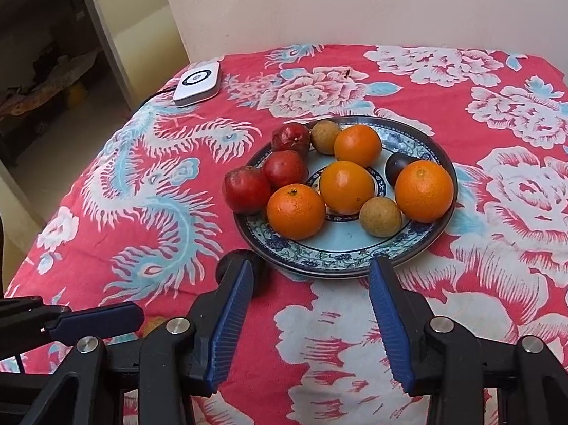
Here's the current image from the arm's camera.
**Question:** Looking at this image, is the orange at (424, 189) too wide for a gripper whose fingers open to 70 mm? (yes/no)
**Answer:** no

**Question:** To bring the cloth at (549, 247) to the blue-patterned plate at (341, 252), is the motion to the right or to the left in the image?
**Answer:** left

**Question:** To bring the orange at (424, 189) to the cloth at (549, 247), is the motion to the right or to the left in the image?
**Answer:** right

